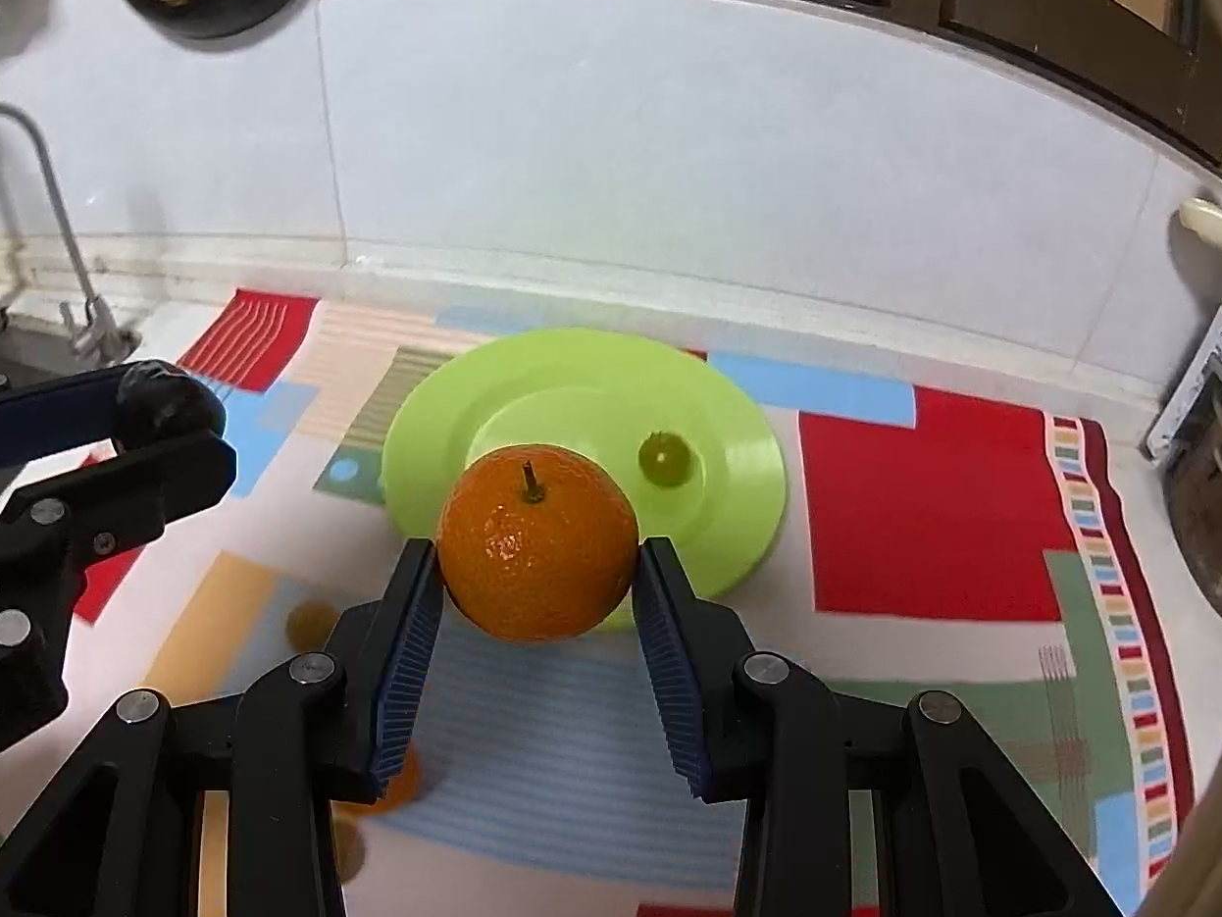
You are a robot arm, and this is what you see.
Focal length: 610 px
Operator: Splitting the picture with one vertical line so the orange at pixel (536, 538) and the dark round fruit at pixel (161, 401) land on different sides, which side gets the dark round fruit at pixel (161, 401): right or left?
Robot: Left.
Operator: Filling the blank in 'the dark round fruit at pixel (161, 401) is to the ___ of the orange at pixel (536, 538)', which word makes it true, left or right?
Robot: Left.
